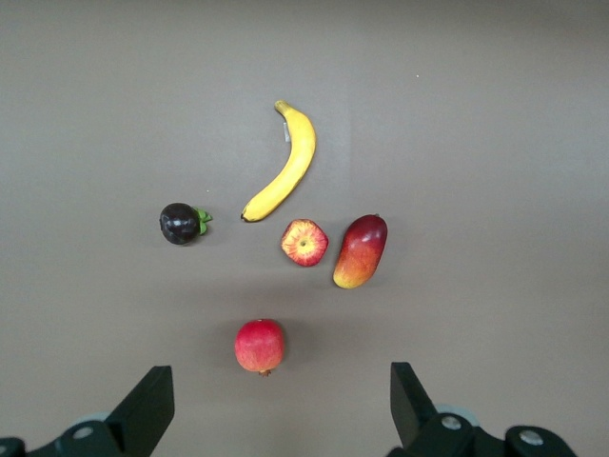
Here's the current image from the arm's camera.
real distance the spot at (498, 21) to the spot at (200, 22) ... 46.1 centimeters
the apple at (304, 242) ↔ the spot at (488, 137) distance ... 34.2 centimeters
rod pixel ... not in frame
